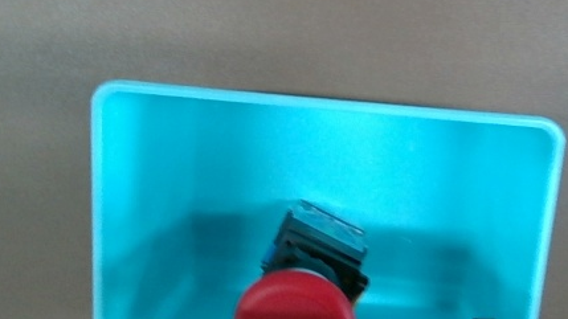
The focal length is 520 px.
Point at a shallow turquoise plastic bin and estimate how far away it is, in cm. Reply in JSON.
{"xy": [199, 170], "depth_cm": 22.8}
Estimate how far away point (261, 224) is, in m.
0.23
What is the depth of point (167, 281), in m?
0.21
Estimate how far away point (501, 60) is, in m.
0.22
